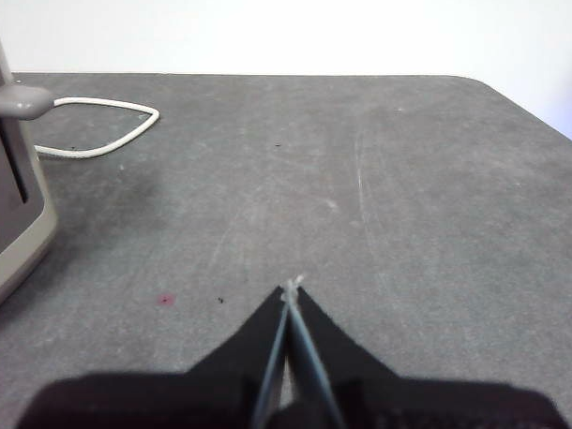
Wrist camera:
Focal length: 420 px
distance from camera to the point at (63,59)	70 centimeters.
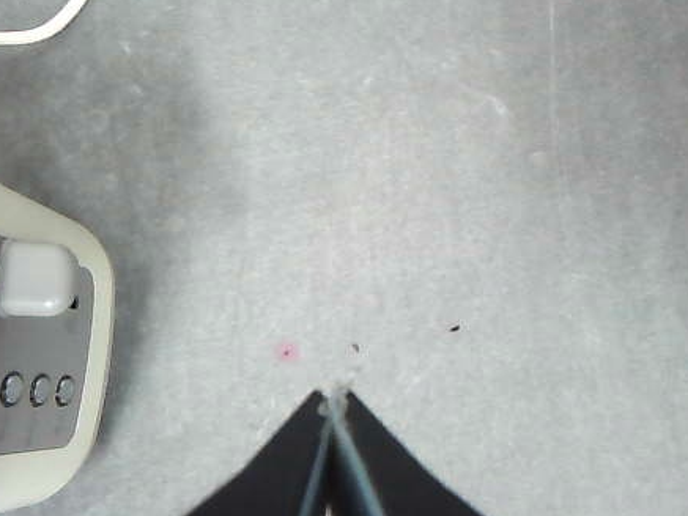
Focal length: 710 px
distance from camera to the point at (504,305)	37 centimeters.
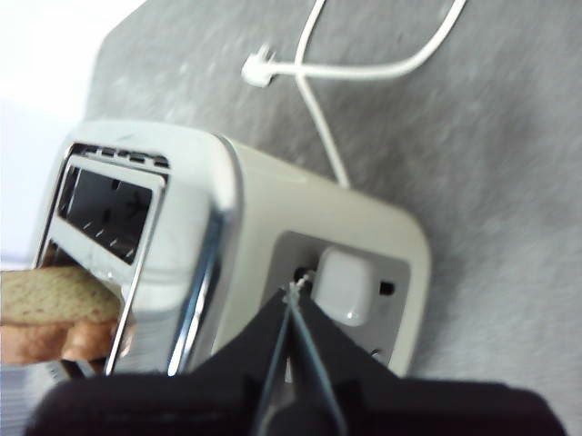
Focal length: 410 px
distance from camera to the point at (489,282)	26 centimeters.
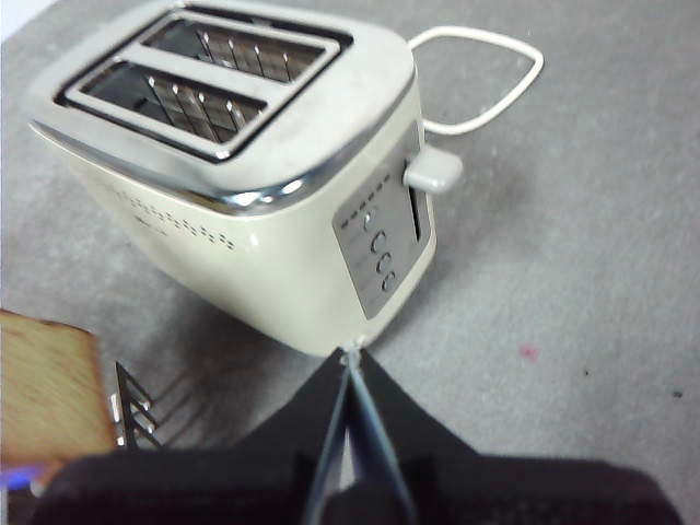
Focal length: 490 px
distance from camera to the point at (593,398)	32 centimeters.
